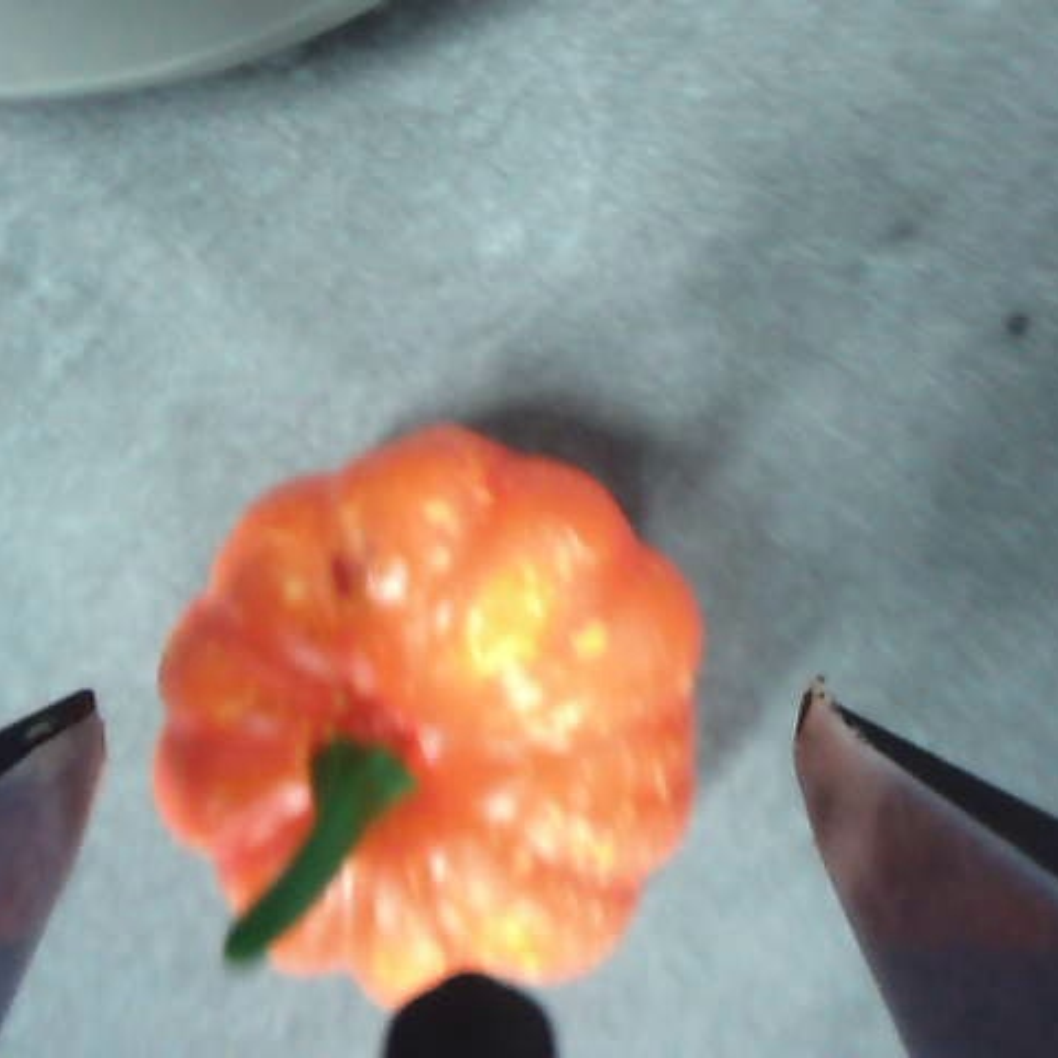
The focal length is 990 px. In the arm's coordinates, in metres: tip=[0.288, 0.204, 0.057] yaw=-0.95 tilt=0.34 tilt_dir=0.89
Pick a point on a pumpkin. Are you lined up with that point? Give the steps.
Pumpkin: at (433, 706)
Spot straight below the gripper: (453, 717)
Offset right in the picture ≈ -0.003 m
Offset up in the picture ≈ 0.003 m
Picture right, in the arm's axes = (cos(yaw), sin(yaw)) = (cos(-0.95), sin(-0.95)) = (0.582, -0.813)
Picture up, in the arm's axes = (-sin(yaw), cos(yaw)) = (0.813, 0.582)
Move = offset right * picture right + offset up * picture up = -0.003 * (0.582, -0.813) + 0.003 * (0.813, 0.582) = (0.001, 0.004) m
Goal = tip + move = (0.288, 0.204) + (0.001, 0.004) = (0.289, 0.208) m
Distance to move = sqrt(0.001^2 + 0.004^2) = 0.004 m
Lined up (within 0.02 m)? 0.004 < 0.02, so yes
